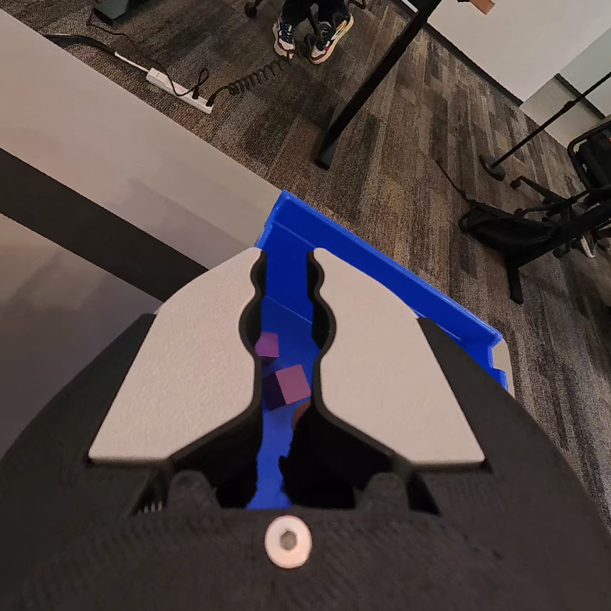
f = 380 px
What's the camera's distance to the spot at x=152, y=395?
approx. 74 mm
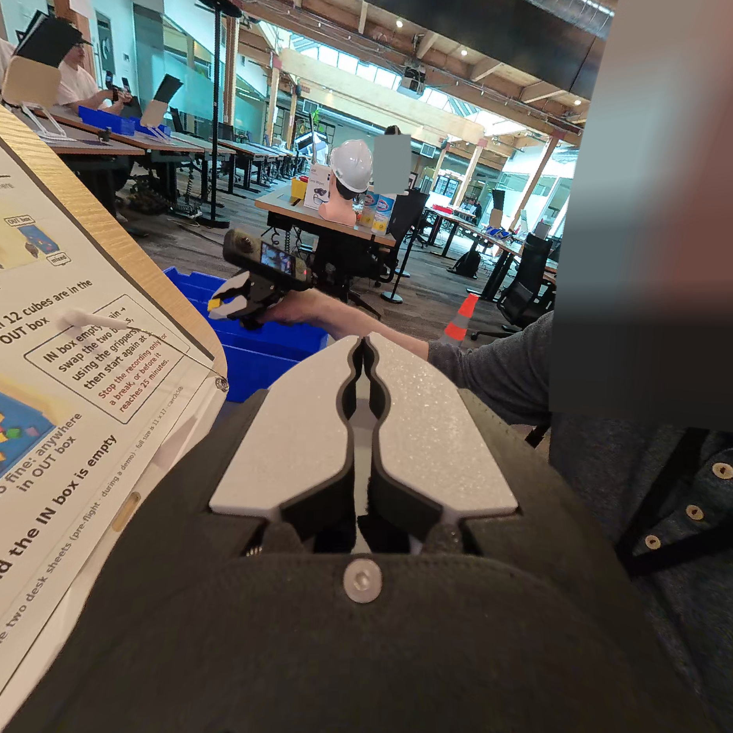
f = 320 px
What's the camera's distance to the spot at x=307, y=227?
approx. 1687 mm
